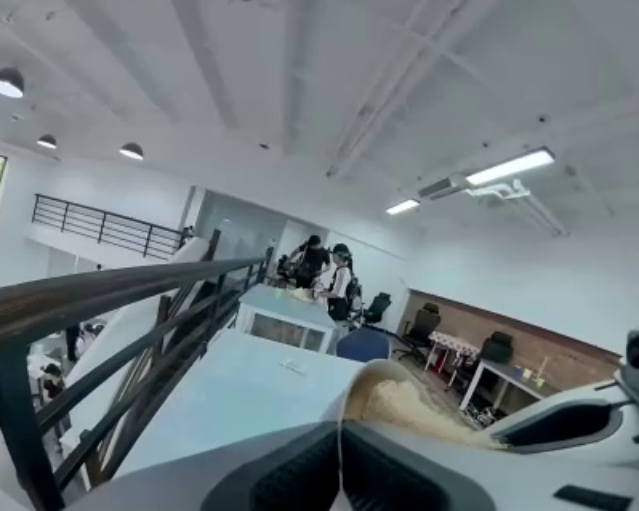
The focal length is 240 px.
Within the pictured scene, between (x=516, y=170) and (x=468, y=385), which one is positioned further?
(x=468, y=385)

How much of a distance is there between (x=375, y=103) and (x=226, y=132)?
3.772 meters

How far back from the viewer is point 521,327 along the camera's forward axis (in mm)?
2737

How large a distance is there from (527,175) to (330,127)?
317.2 cm

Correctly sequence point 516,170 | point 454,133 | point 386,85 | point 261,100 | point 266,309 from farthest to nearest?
1. point 261,100
2. point 454,133
3. point 386,85
4. point 516,170
5. point 266,309

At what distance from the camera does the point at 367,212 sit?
5.911 m

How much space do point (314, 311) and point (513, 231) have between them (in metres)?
3.652

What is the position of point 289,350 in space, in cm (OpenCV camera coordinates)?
(-14.4, 42.3, 103.0)

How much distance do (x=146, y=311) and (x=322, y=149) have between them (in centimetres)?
443.1

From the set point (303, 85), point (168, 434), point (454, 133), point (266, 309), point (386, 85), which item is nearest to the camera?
point (168, 434)

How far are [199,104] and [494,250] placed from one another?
243.28 inches

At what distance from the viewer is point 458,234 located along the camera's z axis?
4.783m

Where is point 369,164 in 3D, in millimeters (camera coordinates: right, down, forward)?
(977, -1878, 4849)

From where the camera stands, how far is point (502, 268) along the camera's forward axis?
3429 millimetres

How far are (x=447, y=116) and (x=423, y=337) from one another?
3608 millimetres

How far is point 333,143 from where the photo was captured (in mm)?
4677

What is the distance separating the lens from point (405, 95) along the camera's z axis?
2.533m

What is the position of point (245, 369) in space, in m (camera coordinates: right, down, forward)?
(-0.257, 0.376, 0.740)

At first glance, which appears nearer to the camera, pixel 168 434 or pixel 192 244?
pixel 168 434

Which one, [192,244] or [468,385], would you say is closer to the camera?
[468,385]

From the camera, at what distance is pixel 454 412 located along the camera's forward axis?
88.81 inches

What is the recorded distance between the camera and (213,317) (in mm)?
1479

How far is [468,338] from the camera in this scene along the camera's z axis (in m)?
3.614
